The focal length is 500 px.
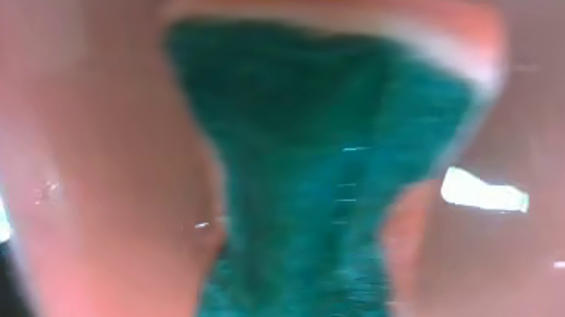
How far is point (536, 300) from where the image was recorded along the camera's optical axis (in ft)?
0.402

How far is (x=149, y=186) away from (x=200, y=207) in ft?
0.043

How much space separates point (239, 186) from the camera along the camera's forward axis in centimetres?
8.9

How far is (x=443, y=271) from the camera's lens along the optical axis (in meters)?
0.123

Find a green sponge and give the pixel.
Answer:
[316, 201]

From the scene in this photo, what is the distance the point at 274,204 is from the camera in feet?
0.293

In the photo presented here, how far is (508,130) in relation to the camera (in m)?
0.099

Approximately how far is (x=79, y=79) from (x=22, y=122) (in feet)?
0.066

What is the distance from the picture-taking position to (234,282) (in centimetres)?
10.4

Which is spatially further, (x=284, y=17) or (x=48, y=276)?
(x=48, y=276)

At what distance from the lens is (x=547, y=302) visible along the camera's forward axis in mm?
122

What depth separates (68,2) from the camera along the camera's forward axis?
0.103 meters

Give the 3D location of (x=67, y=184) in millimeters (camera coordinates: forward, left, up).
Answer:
(129, 52, -7)

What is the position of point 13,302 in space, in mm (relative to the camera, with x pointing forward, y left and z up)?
(152, 78, -42)

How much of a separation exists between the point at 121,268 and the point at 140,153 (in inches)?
1.61

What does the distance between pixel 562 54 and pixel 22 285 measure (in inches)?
6.00

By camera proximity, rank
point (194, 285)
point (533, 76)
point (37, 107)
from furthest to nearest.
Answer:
point (194, 285)
point (37, 107)
point (533, 76)

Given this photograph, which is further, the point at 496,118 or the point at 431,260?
the point at 431,260
